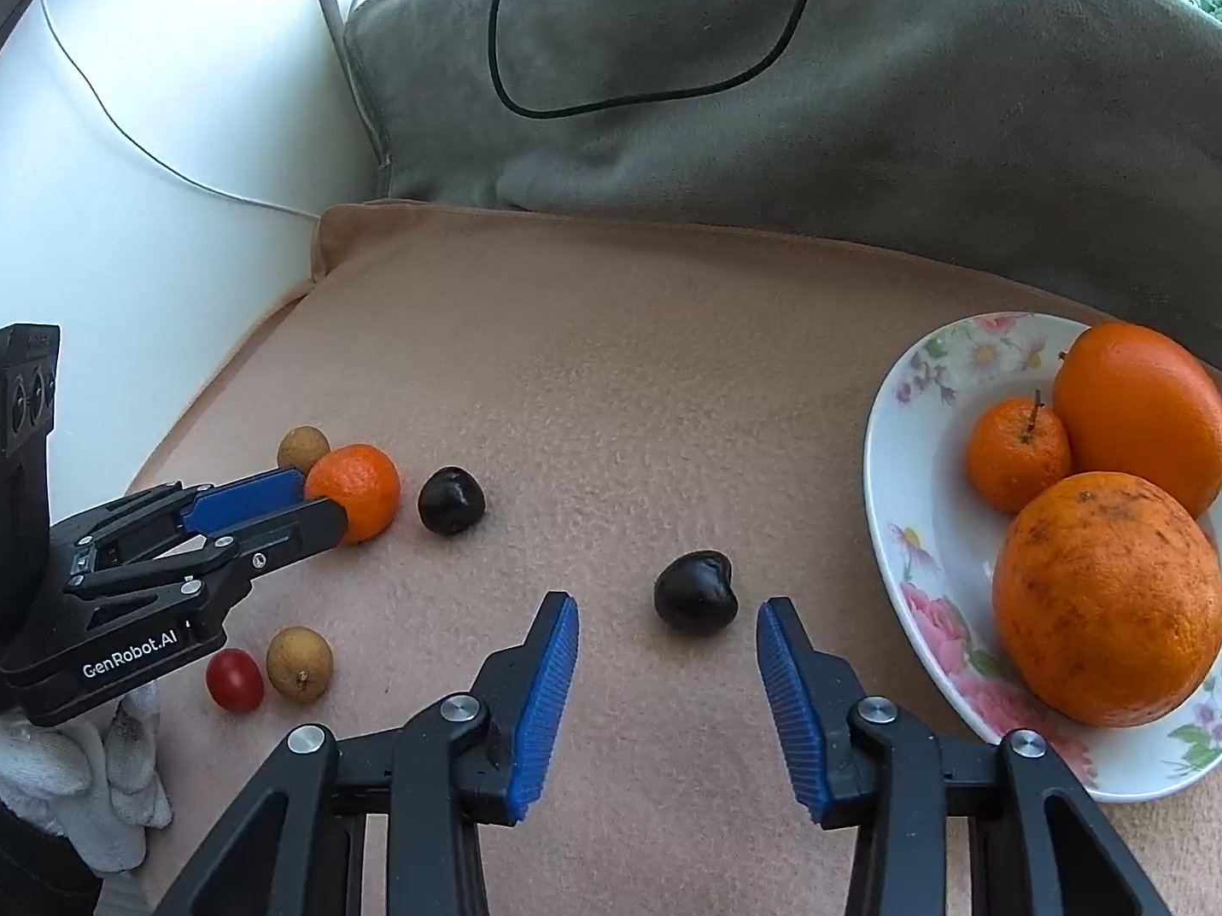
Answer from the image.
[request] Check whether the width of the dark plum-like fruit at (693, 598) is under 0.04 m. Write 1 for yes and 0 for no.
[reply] 1
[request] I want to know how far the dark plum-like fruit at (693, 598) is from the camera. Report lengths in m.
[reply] 0.141 m
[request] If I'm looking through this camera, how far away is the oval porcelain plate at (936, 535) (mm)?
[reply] 138 mm
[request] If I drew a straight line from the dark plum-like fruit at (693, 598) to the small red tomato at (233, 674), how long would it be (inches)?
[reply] 6.8 in
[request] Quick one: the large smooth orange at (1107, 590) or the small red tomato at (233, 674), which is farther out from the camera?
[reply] The small red tomato
